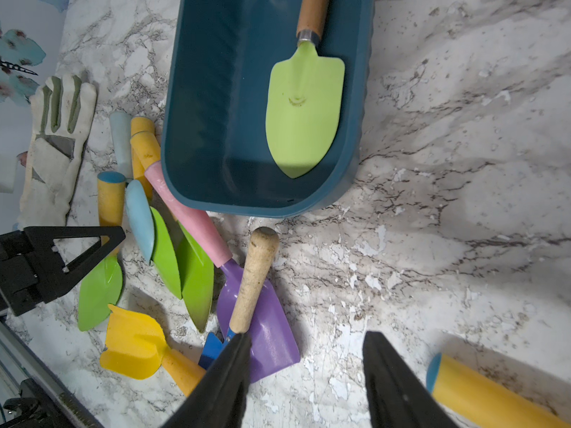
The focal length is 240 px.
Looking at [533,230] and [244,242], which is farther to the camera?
[244,242]

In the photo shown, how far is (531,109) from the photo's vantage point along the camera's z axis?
0.142 m

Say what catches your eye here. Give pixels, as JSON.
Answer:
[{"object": "pink handle", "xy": [179, 208]}]

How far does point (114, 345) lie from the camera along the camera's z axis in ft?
0.970

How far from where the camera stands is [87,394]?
345 mm

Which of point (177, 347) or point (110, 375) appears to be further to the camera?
point (110, 375)

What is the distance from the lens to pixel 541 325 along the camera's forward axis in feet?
0.436

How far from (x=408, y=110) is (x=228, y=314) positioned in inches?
8.72

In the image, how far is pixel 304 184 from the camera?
0.209 meters

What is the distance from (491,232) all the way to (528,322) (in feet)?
0.174

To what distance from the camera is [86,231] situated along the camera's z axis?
25.8cm

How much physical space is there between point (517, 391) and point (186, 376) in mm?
258

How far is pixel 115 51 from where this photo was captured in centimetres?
38.7

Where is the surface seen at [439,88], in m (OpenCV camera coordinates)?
(0.113, -0.086, 0.168)

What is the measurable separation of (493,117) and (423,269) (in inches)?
4.20

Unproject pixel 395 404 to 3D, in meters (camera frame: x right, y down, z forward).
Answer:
(0.031, 0.049, 0.065)

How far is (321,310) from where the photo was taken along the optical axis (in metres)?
0.197

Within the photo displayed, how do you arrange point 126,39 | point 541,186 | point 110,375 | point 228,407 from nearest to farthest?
point 228,407
point 541,186
point 110,375
point 126,39
